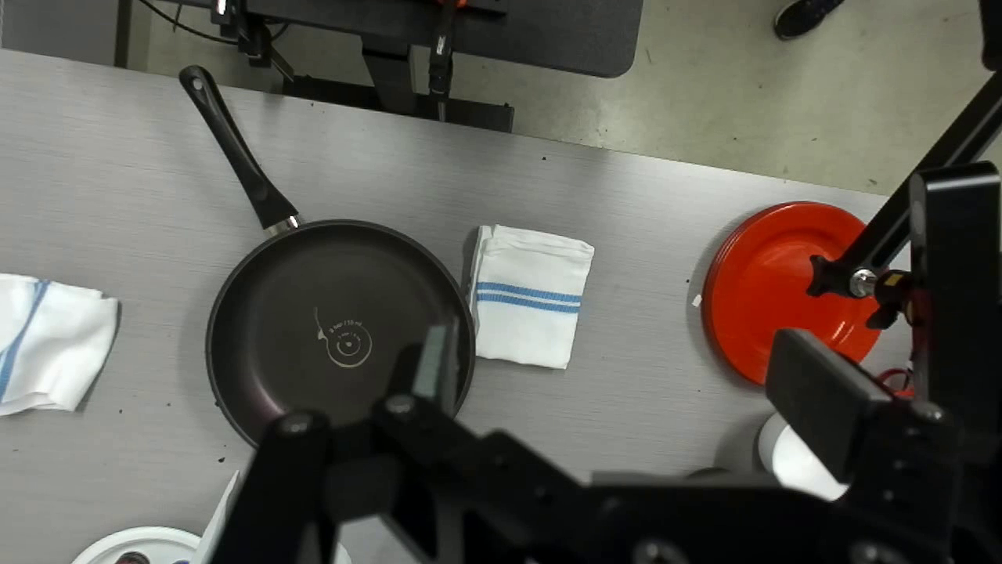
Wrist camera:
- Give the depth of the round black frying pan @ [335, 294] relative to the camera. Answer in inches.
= 27.4
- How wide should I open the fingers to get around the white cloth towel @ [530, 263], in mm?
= 139
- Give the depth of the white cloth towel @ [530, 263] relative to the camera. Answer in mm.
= 712
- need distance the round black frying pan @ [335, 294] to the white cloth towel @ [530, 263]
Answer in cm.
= 24.0
